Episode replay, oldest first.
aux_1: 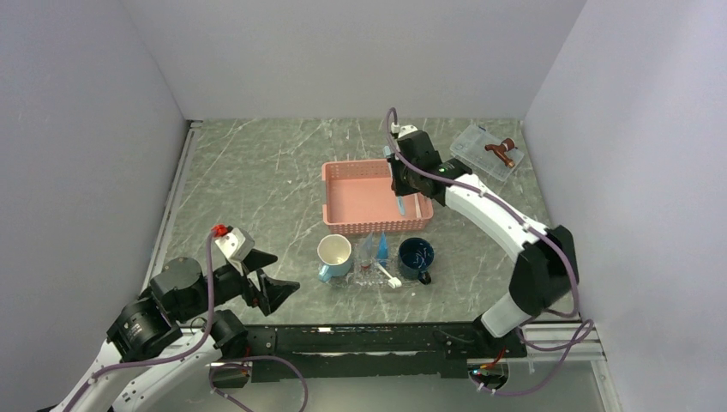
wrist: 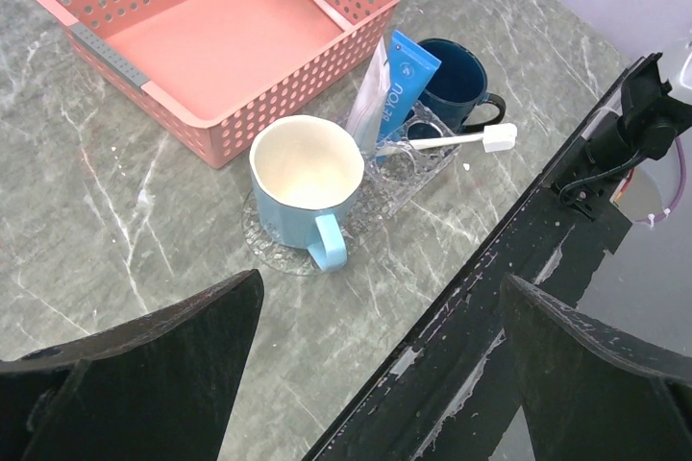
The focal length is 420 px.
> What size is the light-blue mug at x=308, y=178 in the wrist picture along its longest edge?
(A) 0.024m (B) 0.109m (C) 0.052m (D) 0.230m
(B)
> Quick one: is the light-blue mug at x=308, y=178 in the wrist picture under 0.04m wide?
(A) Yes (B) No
(B)
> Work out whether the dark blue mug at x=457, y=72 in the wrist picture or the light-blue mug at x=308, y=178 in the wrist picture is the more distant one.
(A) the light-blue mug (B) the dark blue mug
(B)
